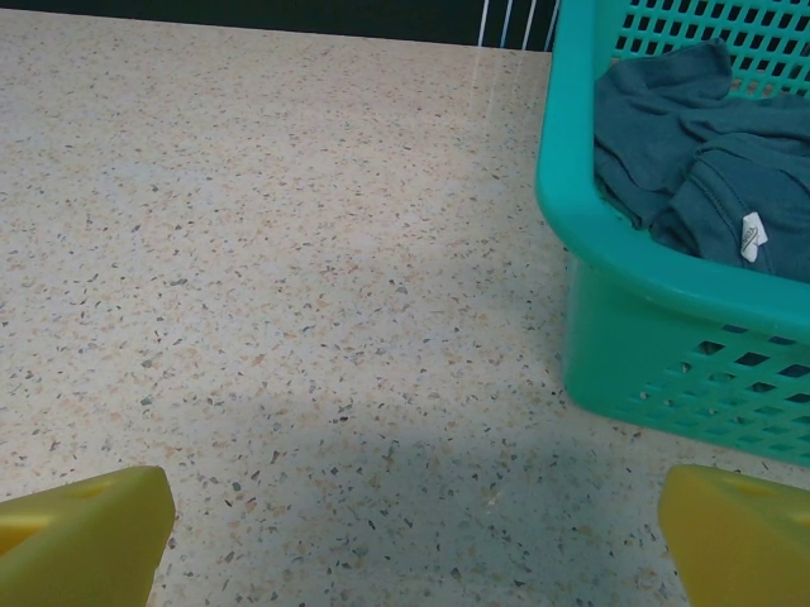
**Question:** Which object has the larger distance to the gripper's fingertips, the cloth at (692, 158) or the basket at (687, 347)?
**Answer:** cloth

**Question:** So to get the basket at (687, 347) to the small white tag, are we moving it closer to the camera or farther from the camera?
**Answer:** farther

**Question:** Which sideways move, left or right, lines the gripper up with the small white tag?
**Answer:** right

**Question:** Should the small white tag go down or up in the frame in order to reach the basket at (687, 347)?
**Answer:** down

